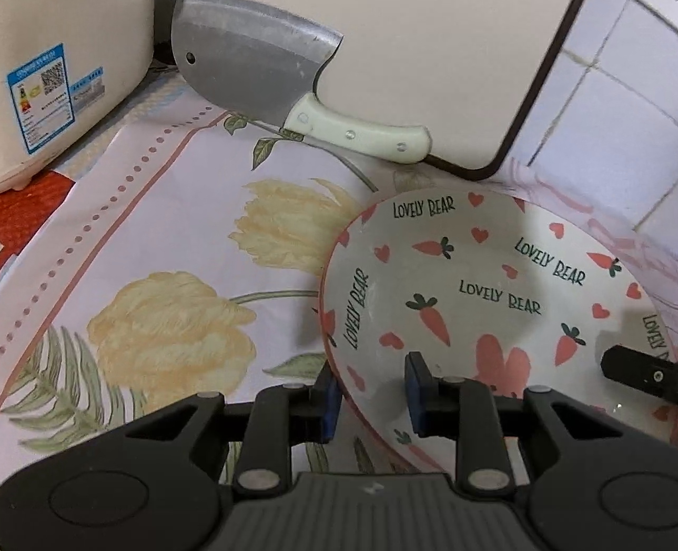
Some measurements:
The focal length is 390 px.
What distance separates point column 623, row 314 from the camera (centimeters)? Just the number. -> 18.7
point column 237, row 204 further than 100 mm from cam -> Yes
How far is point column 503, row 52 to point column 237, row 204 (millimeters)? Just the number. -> 220
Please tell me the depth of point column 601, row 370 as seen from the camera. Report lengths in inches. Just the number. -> 6.7
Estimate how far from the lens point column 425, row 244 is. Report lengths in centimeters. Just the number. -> 21.5
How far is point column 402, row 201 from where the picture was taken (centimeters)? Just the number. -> 21.1
